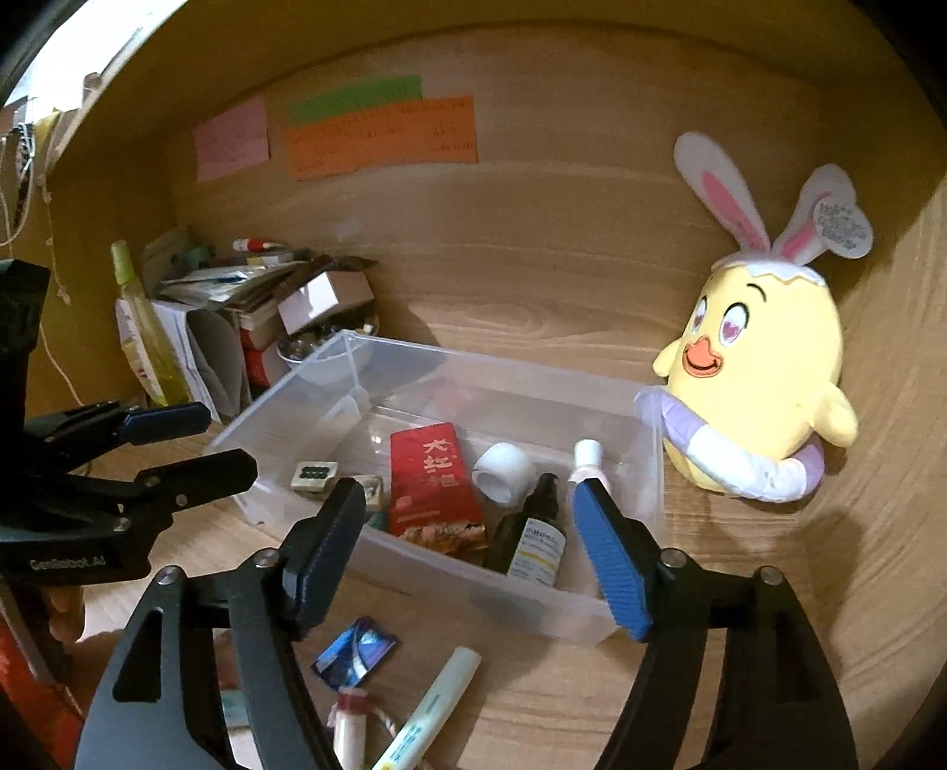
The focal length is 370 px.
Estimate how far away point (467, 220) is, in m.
0.31
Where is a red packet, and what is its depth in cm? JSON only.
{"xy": [435, 512], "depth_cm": 21.2}
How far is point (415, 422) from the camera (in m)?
0.32
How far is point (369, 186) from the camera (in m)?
0.31
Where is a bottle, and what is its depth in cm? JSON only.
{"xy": [527, 546], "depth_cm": 17.2}
